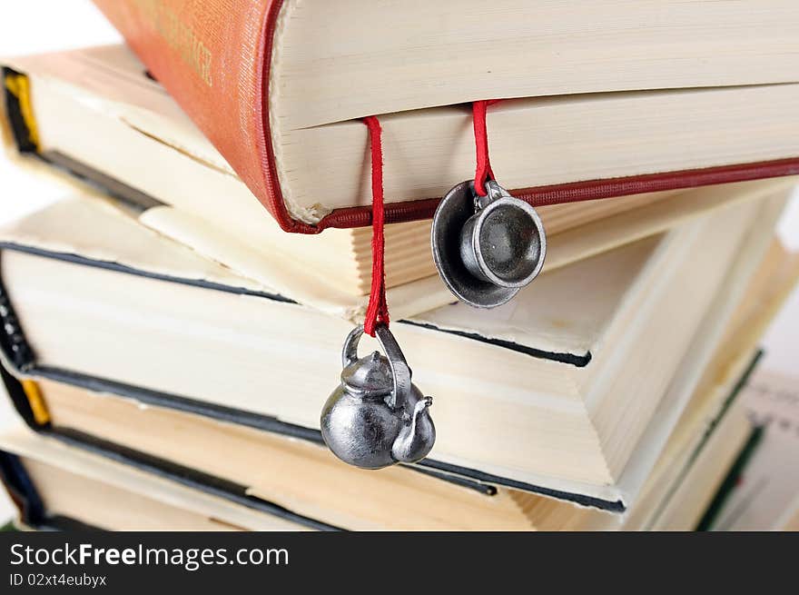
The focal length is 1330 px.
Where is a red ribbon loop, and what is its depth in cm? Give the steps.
Pixel: (378, 233)
Edges: (374, 335), (376, 117)
Apparent span = √((376 − 374)² + (335 − 117)²) = 218 px
True span ≈ 4.3 cm
Distance = focal length × true span ÷ apparent span = 1330 × 4.3 ÷ 218 = 26.2 cm
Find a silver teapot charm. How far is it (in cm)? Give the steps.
Pixel: (377, 408)
Edges: (360, 326), (384, 466)
Apparent span = √((384 − 360)² + (466 − 326)²) = 142 px
True span ≈ 2.8 cm
Distance = focal length × true span ÷ apparent span = 1330 × 2.8 ÷ 142 = 26.2 cm
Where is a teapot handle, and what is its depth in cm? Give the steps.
Pixel: (391, 356)
Edges: (354, 328), (409, 393)
Apparent span = √((409 − 354)² + (393 − 328)²) = 85 px
True span ≈ 1.7 cm
Distance = focal length × true span ÷ apparent span = 1330 × 1.7 ÷ 85 = 26.6 cm
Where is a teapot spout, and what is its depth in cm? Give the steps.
Pixel: (416, 434)
Edges: (404, 461), (430, 397)
Apparent span = √((430 − 404)² + (461 − 397)²) = 69 px
True span ≈ 1.4 cm
Distance = focal length × true span ÷ apparent span = 1330 × 1.4 ÷ 69 = 27.0 cm
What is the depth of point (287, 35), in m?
0.24
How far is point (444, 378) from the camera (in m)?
0.31
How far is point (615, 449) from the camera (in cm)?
30.8
